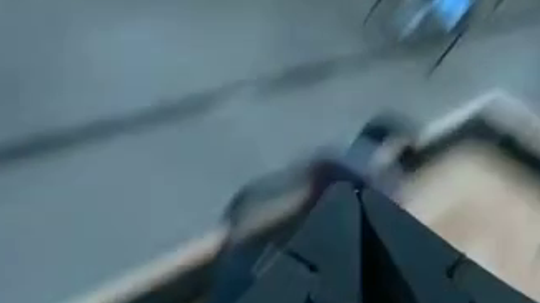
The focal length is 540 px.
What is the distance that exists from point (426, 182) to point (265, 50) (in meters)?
2.08

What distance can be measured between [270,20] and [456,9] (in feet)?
3.55

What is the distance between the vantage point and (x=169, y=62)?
7.423ft

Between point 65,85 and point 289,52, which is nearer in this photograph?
point 65,85

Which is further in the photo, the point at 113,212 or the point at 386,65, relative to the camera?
the point at 386,65

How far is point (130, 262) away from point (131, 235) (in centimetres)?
9.1

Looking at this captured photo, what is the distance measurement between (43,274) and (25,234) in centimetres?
13.4

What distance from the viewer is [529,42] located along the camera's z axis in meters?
3.68

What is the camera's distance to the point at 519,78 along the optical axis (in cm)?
310.4

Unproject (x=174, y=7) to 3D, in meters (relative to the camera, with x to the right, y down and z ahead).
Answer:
(-0.475, -0.726, 2.700)

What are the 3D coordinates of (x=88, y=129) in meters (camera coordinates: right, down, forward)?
(-0.591, -0.073, 1.809)

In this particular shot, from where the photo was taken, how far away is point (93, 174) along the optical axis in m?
1.66

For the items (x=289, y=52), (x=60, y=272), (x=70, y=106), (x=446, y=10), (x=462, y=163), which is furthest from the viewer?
(x=446, y=10)

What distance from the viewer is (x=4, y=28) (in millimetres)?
2153

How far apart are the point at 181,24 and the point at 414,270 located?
2609 mm

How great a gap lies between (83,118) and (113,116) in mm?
98

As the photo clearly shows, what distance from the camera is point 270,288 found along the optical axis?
0.219 ft

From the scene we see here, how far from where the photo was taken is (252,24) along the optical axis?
2763mm

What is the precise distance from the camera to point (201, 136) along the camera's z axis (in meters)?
1.93

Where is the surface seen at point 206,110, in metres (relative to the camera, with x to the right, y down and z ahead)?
(-0.238, -0.159, 2.056)

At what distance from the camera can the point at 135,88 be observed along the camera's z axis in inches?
81.07

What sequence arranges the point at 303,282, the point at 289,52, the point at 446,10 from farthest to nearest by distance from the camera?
the point at 446,10 → the point at 289,52 → the point at 303,282

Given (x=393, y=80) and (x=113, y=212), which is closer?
(x=113, y=212)
